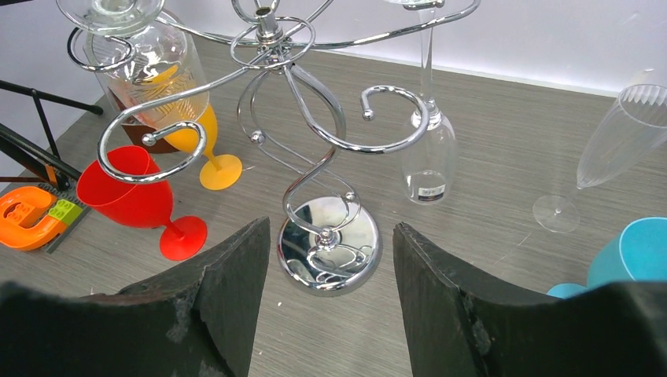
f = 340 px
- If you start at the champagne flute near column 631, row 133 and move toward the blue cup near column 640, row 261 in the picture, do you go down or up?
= down
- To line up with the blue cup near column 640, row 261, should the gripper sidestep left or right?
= right
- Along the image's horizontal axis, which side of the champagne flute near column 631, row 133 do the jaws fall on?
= left
